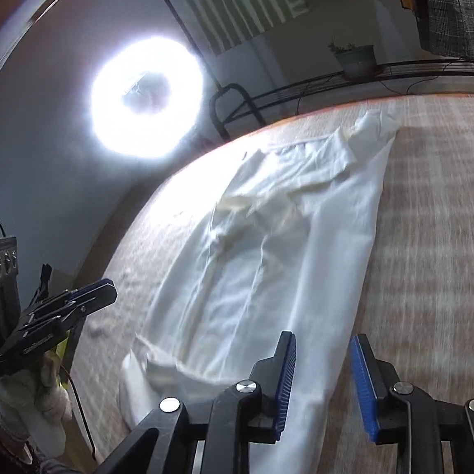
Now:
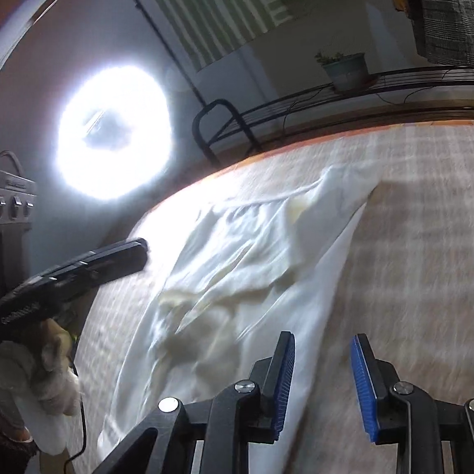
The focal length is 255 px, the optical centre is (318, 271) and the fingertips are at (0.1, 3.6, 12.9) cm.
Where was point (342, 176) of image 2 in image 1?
[378, 117]
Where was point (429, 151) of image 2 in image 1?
[436, 111]
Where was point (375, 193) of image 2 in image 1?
[400, 132]
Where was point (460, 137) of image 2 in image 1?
[459, 104]
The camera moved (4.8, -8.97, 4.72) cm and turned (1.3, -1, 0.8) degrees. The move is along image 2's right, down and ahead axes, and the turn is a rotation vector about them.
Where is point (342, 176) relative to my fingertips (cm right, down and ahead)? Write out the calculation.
Same point in image 1: (378, 117)
Lens distortion: too large to triangulate
Depth ≈ 21.6 cm
Right of the camera ≈ 2.2 cm
Down from the camera ≈ -8.5 cm
Offset = (right, down, depth) − fingertips = (2.2, -8.5, 21.6) − (0.1, 3.6, 12.9) = (2.1, -12.1, 8.7) cm
Is that point where the fingertips would close? no
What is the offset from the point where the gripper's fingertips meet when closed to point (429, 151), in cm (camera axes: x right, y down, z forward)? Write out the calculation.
Same point in image 1: (436, 111)
Lens distortion: too large to triangulate
Depth ≈ 21.6 cm
Right of the camera ≈ 11.1 cm
Down from the camera ≈ -12.0 cm
Offset = (right, down, depth) − fingertips = (11.1, -12.0, 21.6) − (0.1, 3.6, 12.9) = (11.0, -15.6, 8.7) cm
Is that point where the fingertips would close? no
